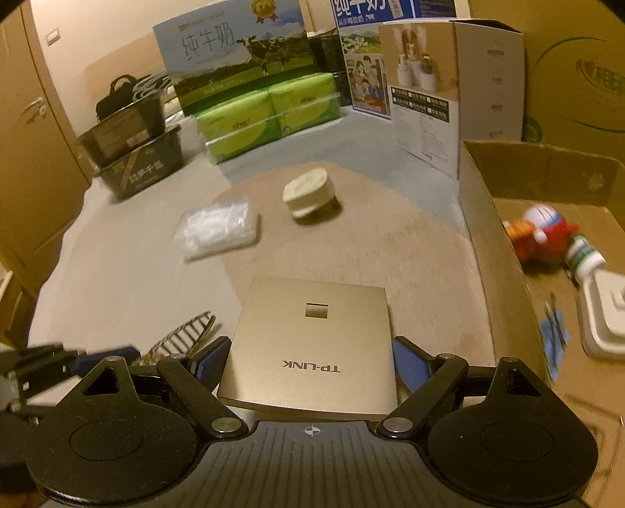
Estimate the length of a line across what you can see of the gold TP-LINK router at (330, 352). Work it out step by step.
True size ≈ 7.4 cm
Opposite edges: (232, 343), (393, 359)
Size in pixels = √((393 − 232)² + (359 − 343)²) = 162 px
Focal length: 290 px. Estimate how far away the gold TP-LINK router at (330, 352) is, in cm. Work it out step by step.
Depth = focal length × true size / size in pixels = 290 × 7.4 / 162 = 13.2 cm
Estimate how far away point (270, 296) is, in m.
0.15
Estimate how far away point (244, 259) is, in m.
0.26
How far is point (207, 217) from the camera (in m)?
0.29
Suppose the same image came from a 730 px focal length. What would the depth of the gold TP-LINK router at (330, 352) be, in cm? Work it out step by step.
Depth = focal length × true size / size in pixels = 730 × 7.4 / 162 = 33.3 cm
